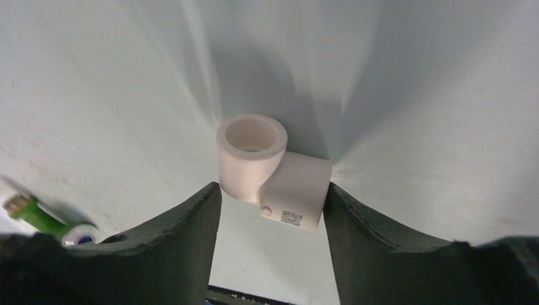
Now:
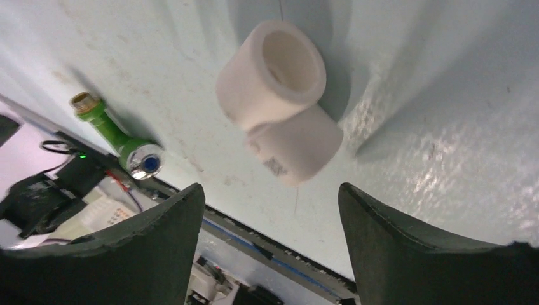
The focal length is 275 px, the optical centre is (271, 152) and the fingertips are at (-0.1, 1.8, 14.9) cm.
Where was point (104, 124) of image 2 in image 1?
[38, 218]
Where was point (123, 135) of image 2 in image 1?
[58, 224]
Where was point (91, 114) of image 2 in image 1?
[25, 211]
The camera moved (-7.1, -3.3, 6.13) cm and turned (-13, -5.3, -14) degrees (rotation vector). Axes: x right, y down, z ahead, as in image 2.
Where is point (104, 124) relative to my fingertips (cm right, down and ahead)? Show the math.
Same point in image 1: (38, 218)
Lens distortion: small, but there's too little parallax to triangulate reliably
Depth by eye: about 27.8 cm
Right of the camera: about -17.1 cm
Down from the camera: about -2.9 cm
Offset = (right, down, depth) - fingertips = (-17.1, -2.9, 27.8) - (-0.1, 1.8, 14.9) = (-17.0, -4.7, 12.9) cm
If I closed now, would that point be between the fingertips? no
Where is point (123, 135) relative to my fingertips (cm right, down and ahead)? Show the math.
Same point in image 1: (58, 224)
Lens distortion: small, but there's too little parallax to triangulate reliably
Depth by eye: about 29.5 cm
Right of the camera: about -16.1 cm
Down from the camera: about -1.9 cm
Offset = (right, down, depth) - fingertips = (-16.1, -1.9, 29.5) - (-0.1, 1.8, 14.9) = (-16.0, -3.7, 14.6) cm
If I closed now, would that point be between the fingertips? no
